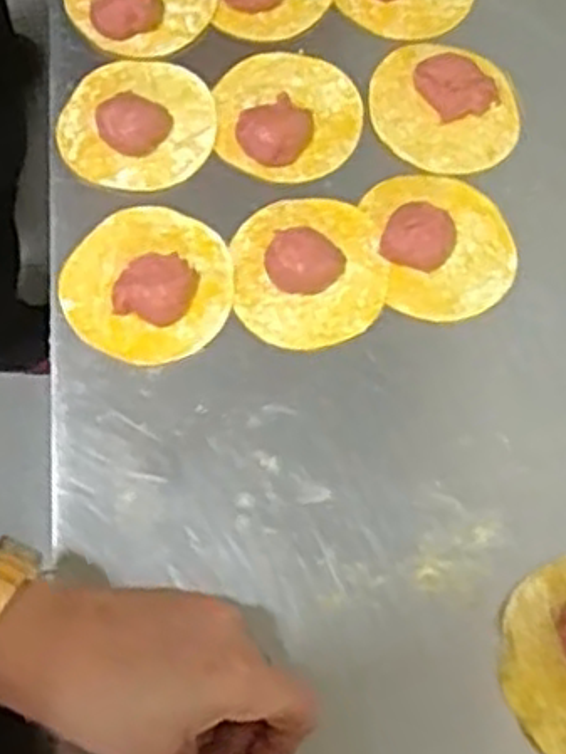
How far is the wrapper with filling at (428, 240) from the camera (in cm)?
54.4
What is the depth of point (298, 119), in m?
0.569
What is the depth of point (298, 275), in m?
0.525
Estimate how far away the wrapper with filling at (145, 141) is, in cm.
56.4
